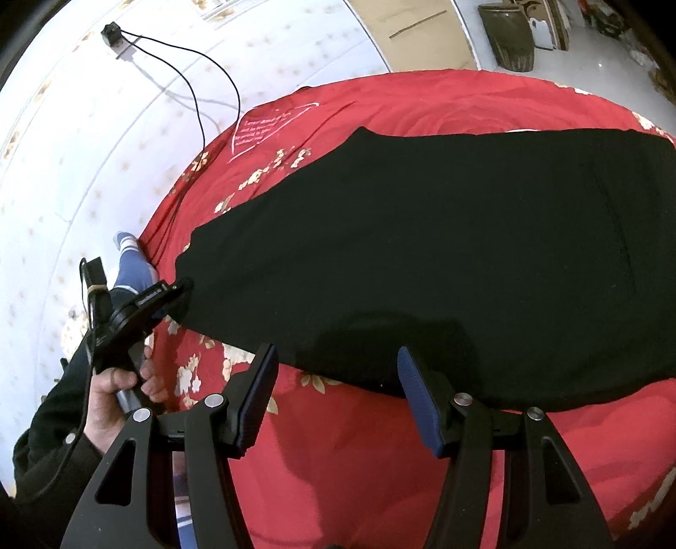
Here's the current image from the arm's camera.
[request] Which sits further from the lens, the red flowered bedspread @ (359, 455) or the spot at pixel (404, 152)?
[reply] the spot at pixel (404, 152)
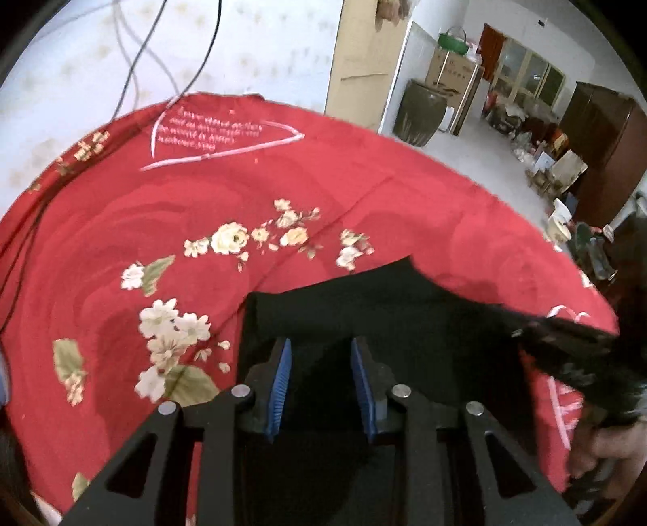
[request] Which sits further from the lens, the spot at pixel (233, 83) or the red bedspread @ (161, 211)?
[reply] the spot at pixel (233, 83)
